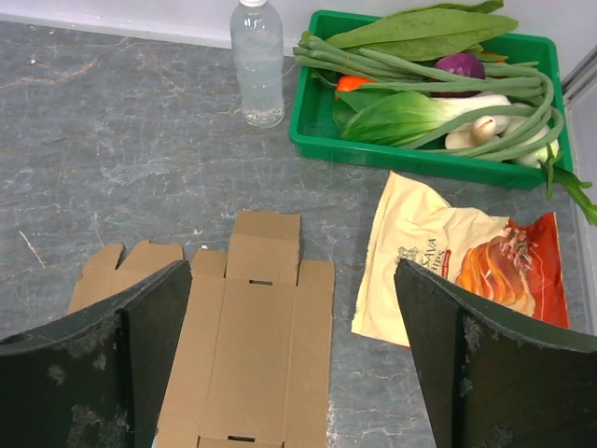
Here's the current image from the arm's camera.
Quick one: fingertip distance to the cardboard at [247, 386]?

32.9 cm.

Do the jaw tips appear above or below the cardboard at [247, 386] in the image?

Above.

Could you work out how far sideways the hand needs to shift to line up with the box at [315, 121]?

Right: 3.6 cm.

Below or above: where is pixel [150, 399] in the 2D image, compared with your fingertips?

Below.

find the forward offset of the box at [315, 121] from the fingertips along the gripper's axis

39.3 cm.

